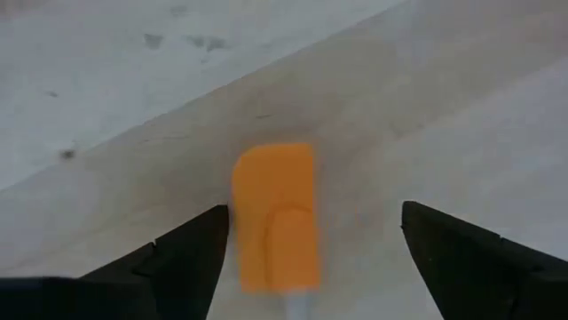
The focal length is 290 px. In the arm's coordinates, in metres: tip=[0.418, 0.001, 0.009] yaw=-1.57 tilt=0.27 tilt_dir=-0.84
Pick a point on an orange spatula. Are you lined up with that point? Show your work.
Orange spatula: at (276, 213)
Where the gripper would land: (311, 211)
Gap right in the image ≈ -0.013 m
Gap up in the image ≈ 0.000 m
Image right, in the arm's axes = (cos(yaw), sin(yaw)) = (cos(-1.57), sin(-1.57)) = (0.001, -1.000)
Image up, in the arm's axes = (-sin(yaw), cos(yaw)) = (1.000, 0.001)
Move = gap right × image right + gap up × image up = -0.013 × (0.001, -1.000) + 0.000 × (1.000, 0.001) = (0.000, 0.013) m
Goal = tip + move = (0.418, 0.001) + (0.000, 0.013) = (0.418, 0.014) m
Length of the move = √(0.000² + 0.013²) = 0.013 m
Lined up (within 0.02 m)? 0.013 < 0.02, so yes
